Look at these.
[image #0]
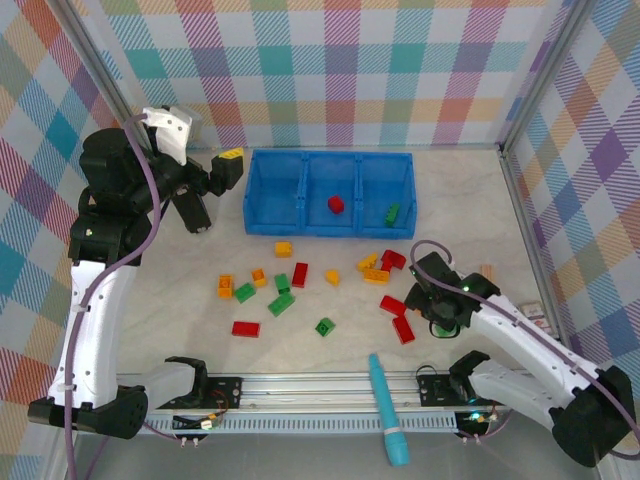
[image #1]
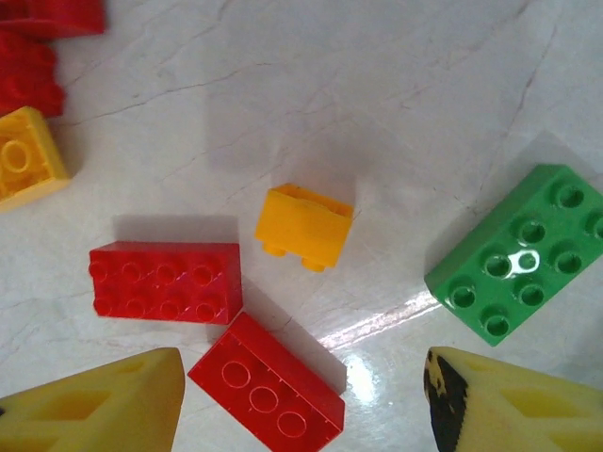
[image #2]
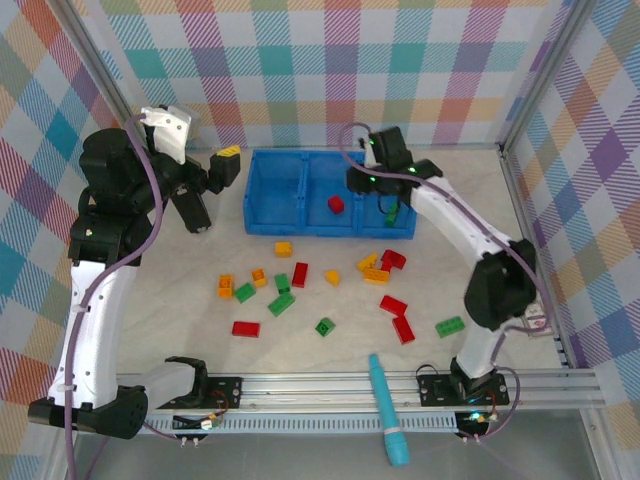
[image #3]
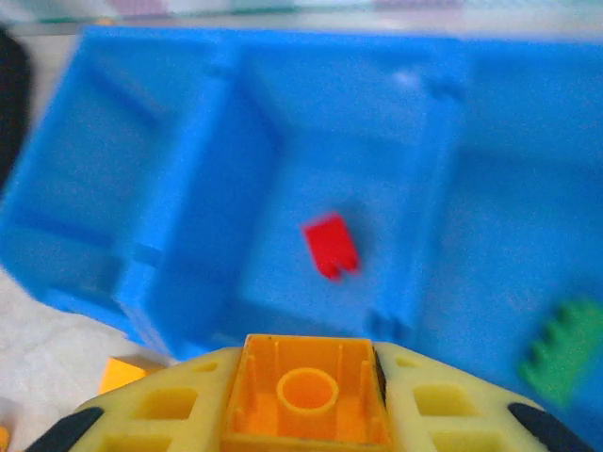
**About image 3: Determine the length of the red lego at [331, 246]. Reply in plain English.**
Tip to tip, the red lego at [331, 246] measures about 0.047 meters.

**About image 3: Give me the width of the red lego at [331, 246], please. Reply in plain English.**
A grasp on the red lego at [331, 246] requires a jaw opening of about 0.033 meters.

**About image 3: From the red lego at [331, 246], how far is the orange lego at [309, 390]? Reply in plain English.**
Straight-line distance, the red lego at [331, 246] to the orange lego at [309, 390]: 0.204 meters.

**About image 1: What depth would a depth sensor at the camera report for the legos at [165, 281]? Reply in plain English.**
The z-distance from the camera to the legos at [165, 281] is 0.155 meters.

